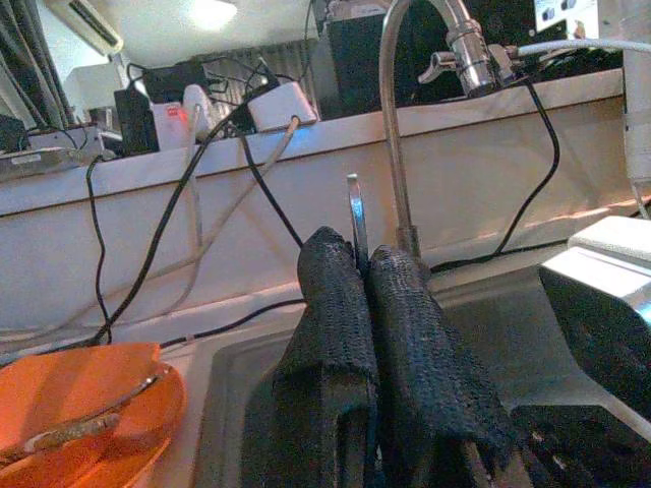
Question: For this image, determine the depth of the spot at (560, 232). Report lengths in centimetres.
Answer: Roughly 60.6 cm

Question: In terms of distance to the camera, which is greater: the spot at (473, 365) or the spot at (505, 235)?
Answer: The spot at (505, 235)

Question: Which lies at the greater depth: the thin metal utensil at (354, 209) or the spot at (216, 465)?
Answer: The spot at (216, 465)

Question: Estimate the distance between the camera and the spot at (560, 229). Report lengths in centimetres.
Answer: Roughly 60.5 cm

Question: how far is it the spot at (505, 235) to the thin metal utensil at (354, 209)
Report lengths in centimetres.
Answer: Roughly 55.1 cm

